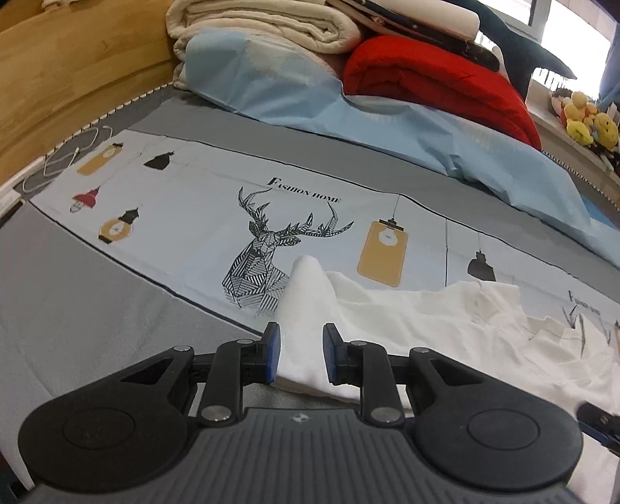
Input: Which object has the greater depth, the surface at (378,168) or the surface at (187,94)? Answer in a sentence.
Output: The surface at (187,94) is farther.
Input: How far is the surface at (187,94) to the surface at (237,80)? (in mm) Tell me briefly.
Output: About 254 millimeters apart.
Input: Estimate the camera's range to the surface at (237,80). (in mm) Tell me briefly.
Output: Estimated at 626 millimeters.
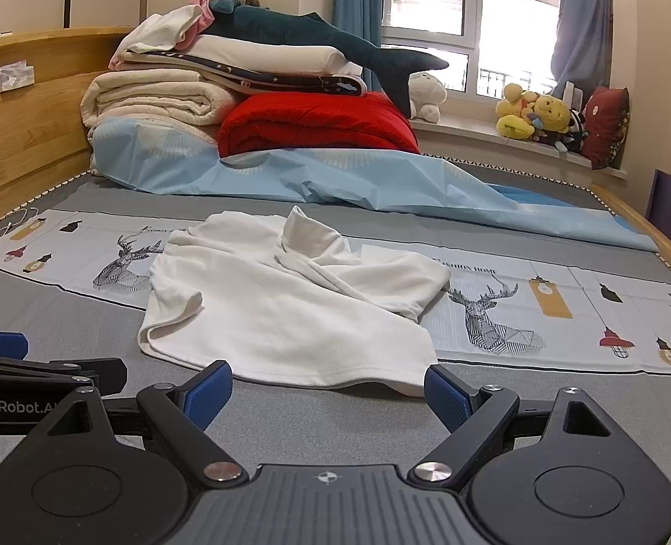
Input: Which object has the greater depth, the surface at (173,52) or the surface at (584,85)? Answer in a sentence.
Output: The surface at (584,85) is farther.
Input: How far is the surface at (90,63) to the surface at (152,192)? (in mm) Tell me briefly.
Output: About 756 millimeters apart.
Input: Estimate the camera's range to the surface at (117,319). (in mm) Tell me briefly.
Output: Estimated at 459 millimeters.
